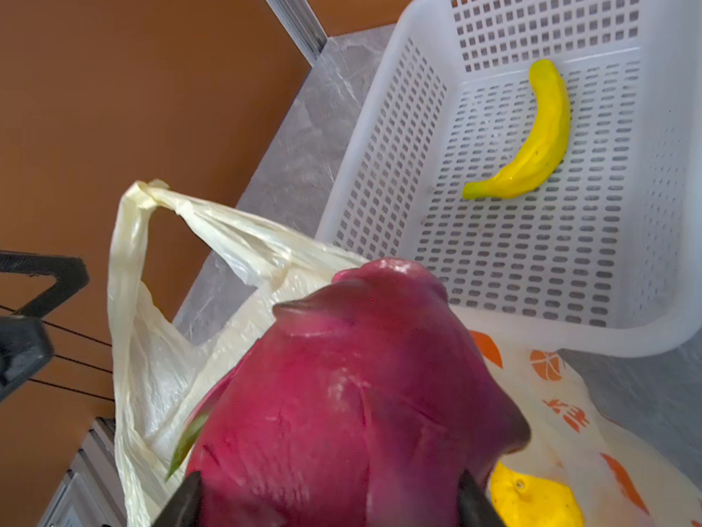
How far from the camera would you say the spot at (669, 262) is? Tell me briefly.
The spot at (669, 262) sits about 22.1 cm away.
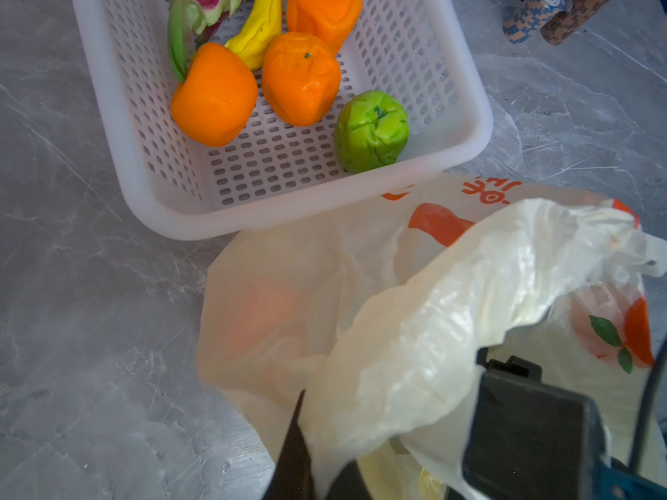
How far from the camera would you say the spot at (36, 335) is? Tell me briefly.
The spot at (36, 335) sits about 21.3 cm away.
